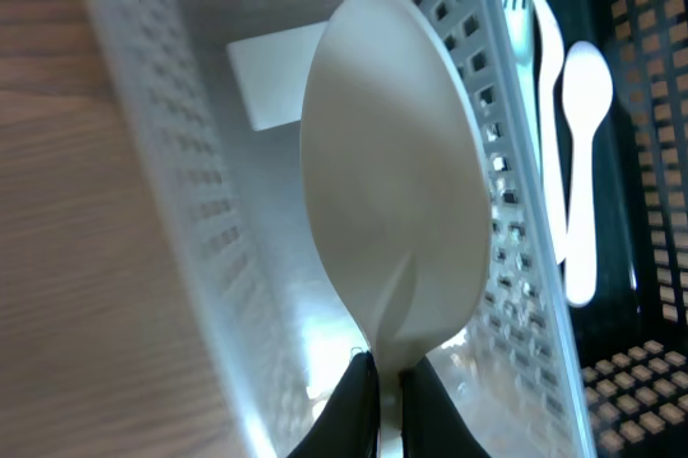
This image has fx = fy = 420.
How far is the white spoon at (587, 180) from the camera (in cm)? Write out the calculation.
Real span ≈ 15.7 cm
Edges: (587, 42), (587, 302)
Span in the image = 302 − 42 = 260 px
Depth = focal length × real span ÷ span in the image = 420 × 15.7 ÷ 260 = 25.4 cm
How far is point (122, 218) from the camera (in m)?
0.204
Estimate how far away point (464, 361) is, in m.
0.253
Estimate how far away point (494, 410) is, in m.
0.248
